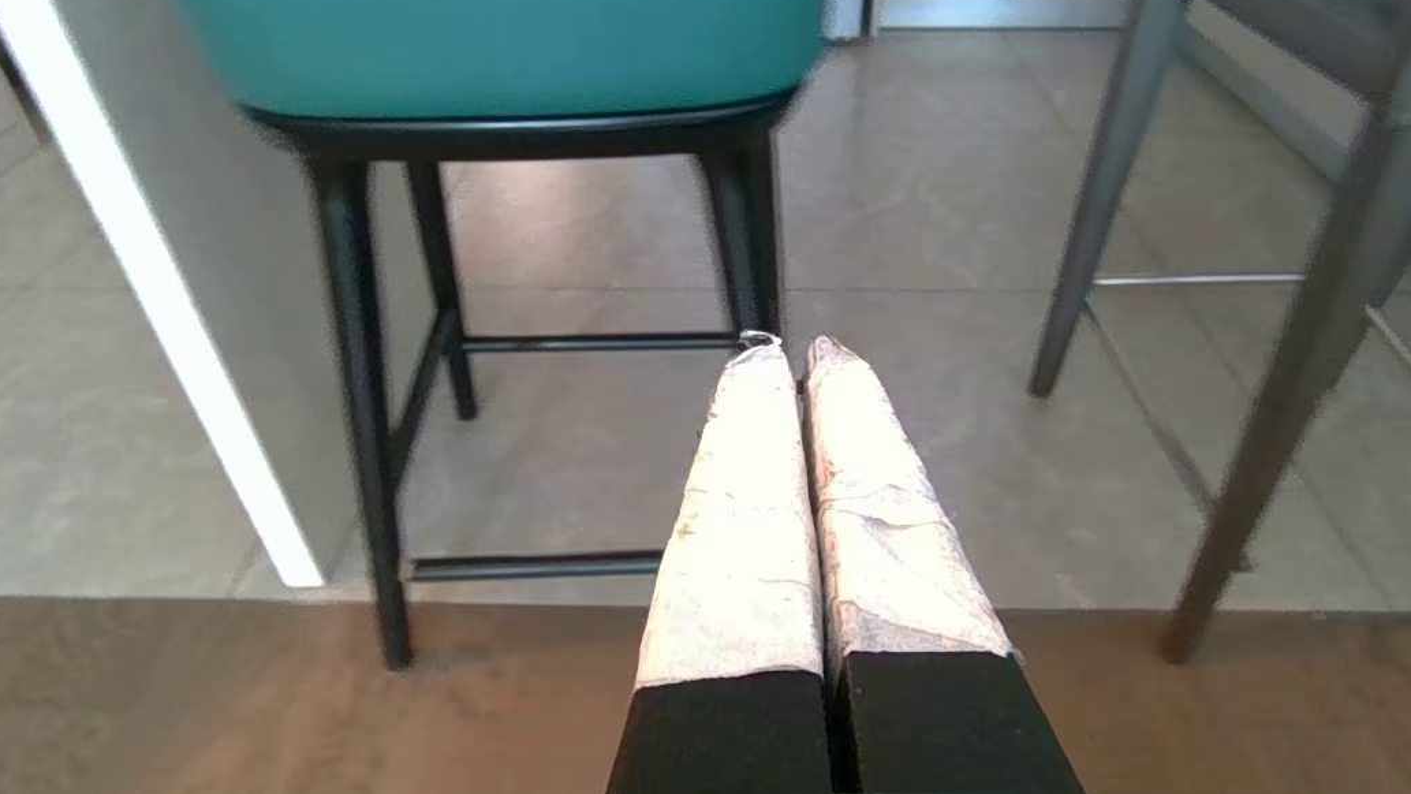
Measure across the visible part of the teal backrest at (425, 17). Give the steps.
True span: about 34.8 cm
Edges: (187, 17), (820, 17)
Span in the image = 820 - 187 = 633 px
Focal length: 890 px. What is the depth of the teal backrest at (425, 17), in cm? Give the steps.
Distance from the camera = focal length * true span / span in the image = 890 * 34.8 / 633 = 48.9 cm
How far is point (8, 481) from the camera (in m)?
1.081
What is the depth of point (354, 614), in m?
0.923
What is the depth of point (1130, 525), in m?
1.006
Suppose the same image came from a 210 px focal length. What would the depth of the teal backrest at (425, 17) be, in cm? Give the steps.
Distance from the camera = focal length * true span / span in the image = 210 * 34.8 / 633 = 11.5 cm
